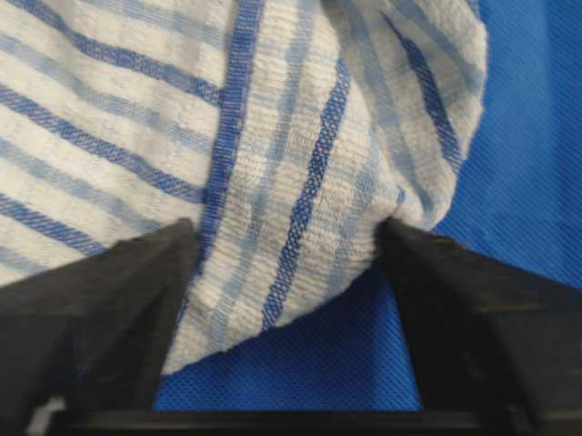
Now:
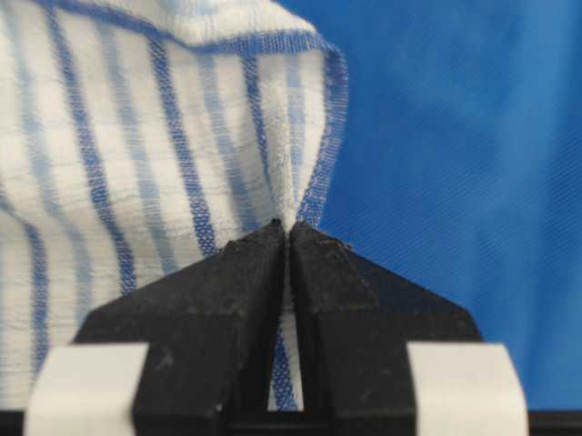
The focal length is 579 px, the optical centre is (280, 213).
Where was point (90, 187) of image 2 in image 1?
out of view
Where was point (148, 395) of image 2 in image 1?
on the gripper
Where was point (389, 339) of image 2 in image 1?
on the gripper
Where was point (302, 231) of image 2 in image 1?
on the gripper
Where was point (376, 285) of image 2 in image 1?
on the gripper
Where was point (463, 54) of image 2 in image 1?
out of view
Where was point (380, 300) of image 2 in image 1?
on the gripper
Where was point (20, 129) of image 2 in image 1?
out of view
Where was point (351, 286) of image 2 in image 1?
on the gripper
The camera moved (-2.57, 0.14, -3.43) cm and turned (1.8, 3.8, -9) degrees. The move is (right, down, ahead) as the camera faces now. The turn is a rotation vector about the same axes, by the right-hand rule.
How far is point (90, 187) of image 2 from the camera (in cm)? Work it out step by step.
Match in image 1: out of view, so can't triangulate
Estimated depth ≈ 16.3 cm
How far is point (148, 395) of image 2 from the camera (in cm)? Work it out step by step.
Match in image 1: it moves with the camera, so can't triangulate
Estimated depth ≈ 7.0 cm
